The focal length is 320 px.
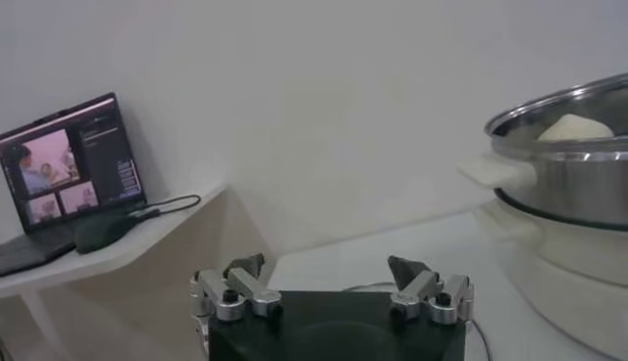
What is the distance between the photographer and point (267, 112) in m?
0.678

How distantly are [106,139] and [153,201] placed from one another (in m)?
0.169

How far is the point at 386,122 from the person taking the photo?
2.136 ft

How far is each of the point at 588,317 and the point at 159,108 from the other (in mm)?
782

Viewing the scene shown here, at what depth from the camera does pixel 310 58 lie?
0.641m

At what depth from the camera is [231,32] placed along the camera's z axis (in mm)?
649

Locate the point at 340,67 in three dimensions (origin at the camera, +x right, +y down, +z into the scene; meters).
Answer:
(0.048, -0.226, 0.637)

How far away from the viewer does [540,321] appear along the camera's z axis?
0.368 meters

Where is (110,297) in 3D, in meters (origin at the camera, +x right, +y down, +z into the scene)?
(-0.554, 0.312, 0.862)

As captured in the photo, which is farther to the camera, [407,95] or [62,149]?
[62,149]

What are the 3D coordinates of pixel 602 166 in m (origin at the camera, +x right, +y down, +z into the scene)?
(0.219, -0.012, 0.243)

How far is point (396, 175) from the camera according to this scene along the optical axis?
2.210 ft

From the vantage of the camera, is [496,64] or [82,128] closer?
[496,64]

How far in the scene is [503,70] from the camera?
23.65 inches

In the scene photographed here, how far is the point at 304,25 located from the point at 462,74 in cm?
31.8

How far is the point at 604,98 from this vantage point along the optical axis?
400mm

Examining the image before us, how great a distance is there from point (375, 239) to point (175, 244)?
485 millimetres

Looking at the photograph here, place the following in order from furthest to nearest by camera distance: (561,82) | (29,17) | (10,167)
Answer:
(10,167) > (29,17) > (561,82)

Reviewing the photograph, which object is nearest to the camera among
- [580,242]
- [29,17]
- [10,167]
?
[580,242]

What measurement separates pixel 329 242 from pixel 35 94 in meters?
0.759

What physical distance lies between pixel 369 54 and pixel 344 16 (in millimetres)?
85

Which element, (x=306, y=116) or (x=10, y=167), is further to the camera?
(x=10, y=167)

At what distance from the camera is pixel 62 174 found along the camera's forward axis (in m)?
0.733
